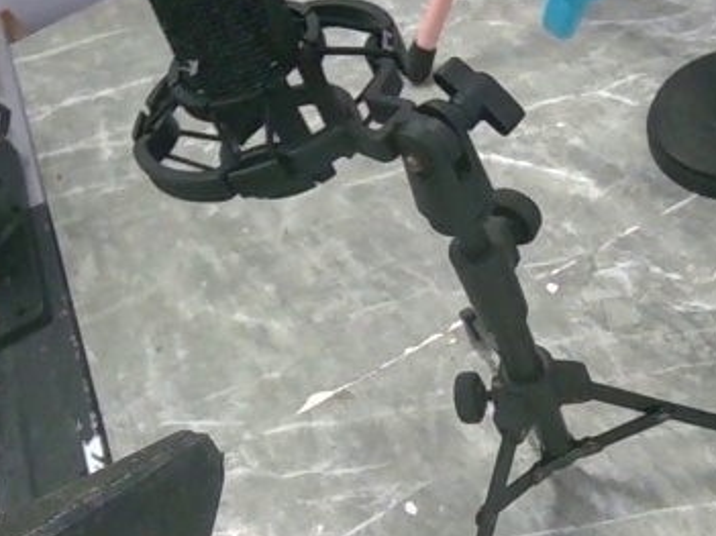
Find the depth of pixel (302, 420).
Options: 0.221 m | 0.476 m
Answer: 0.476 m
What's the z-distance of pixel (690, 288) from the camera?
Options: 0.856 m | 0.444 m | 0.119 m | 0.230 m
Answer: 0.444 m
How far away does pixel (368, 384) sit from the point where this was shot?
Options: 0.260 m | 0.476 m
Answer: 0.476 m
Which one's further back, pixel (604, 310) or pixel (88, 282)?
Options: pixel (88, 282) | pixel (604, 310)
Answer: pixel (88, 282)
